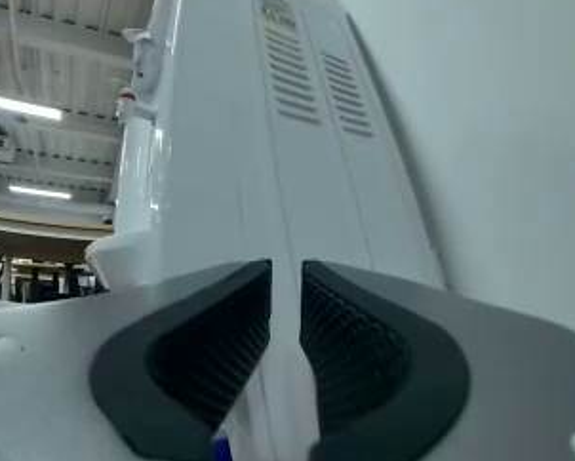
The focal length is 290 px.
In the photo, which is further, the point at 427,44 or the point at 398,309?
the point at 427,44

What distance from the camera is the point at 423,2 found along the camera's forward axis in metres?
0.28

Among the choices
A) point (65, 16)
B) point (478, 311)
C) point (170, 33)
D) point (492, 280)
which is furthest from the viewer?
point (65, 16)

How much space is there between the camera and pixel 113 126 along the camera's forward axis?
11.539ft

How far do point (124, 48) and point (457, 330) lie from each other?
3303 millimetres

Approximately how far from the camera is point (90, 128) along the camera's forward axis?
10.944 feet

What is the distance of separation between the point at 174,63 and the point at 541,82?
34.4 cm

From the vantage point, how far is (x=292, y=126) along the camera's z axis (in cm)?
22.9

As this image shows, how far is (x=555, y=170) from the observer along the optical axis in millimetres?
211

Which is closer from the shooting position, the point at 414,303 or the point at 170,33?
the point at 414,303

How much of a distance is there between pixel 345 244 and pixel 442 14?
315 millimetres

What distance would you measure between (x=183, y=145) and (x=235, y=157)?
36mm

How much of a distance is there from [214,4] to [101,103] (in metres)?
3.95

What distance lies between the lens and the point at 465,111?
0.884ft

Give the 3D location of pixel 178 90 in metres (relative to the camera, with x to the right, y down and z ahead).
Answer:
(-0.078, -0.092, 0.174)

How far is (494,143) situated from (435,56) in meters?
0.14

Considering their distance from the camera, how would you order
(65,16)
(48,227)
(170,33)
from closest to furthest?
(170,33)
(48,227)
(65,16)

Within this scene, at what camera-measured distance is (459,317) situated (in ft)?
0.25

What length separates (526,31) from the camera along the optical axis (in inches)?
7.79

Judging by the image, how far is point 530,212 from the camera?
0.772 ft

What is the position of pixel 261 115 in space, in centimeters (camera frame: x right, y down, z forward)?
(-2.1, -8.9, 21.3)

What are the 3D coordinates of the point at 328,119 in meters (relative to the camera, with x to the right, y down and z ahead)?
(0.040, -0.106, 0.261)

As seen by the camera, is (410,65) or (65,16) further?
(65,16)
